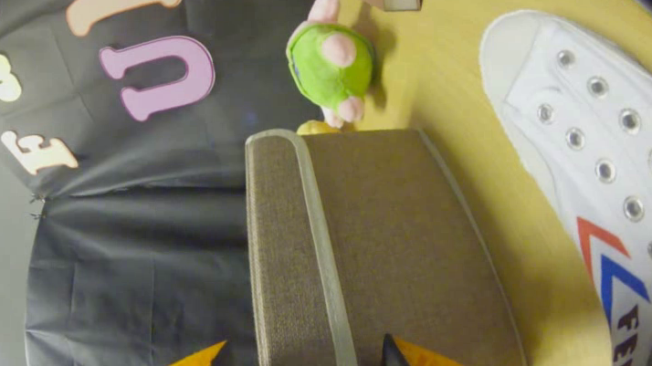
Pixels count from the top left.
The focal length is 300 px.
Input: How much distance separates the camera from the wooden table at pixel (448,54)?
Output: About 0.240 m
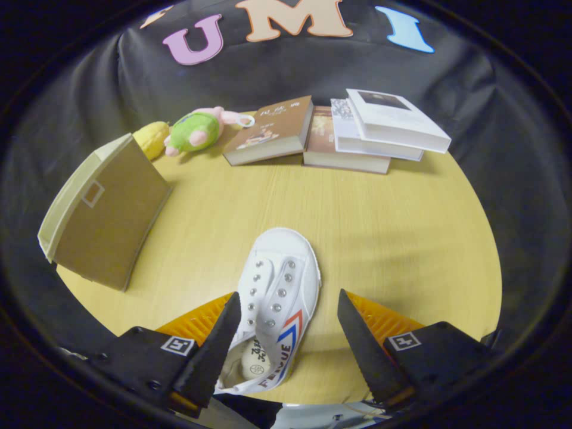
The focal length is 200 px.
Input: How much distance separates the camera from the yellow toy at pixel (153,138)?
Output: About 0.450 m
